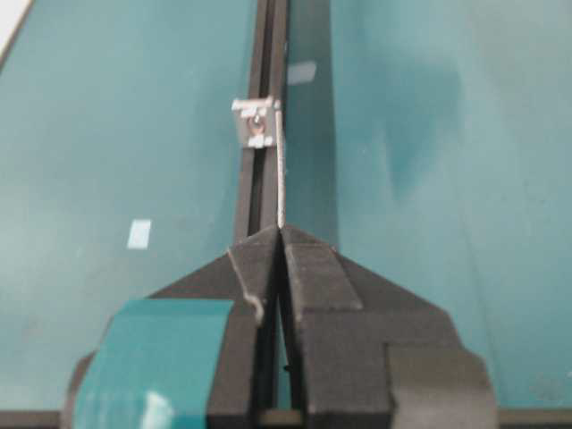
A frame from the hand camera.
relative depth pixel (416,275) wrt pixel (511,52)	-101mm
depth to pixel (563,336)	256mm
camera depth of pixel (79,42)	430mm
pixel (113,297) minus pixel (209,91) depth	-94mm
